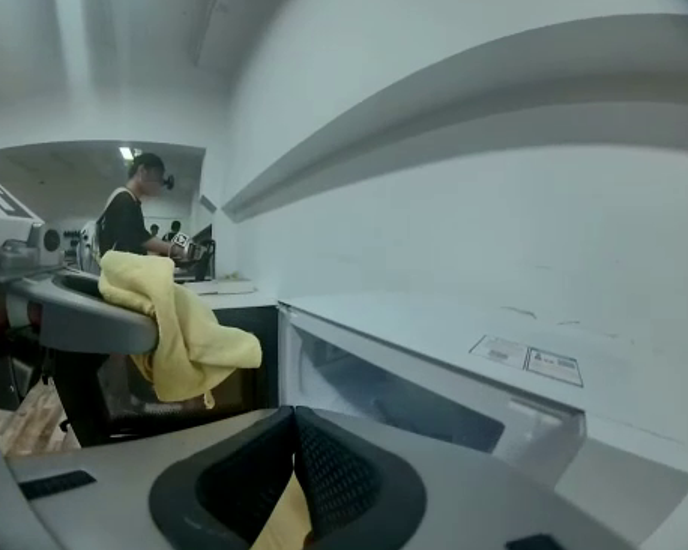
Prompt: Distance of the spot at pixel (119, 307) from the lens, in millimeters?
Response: approx. 101 mm

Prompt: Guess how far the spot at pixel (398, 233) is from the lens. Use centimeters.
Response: approx. 71.1 cm

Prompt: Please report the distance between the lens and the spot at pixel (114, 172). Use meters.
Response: approx. 2.258 m

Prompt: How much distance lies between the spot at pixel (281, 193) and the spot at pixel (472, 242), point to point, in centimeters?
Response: approx. 111.3 cm

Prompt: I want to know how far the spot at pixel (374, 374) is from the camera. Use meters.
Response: approx. 0.505 m

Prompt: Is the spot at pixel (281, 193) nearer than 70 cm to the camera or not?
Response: no

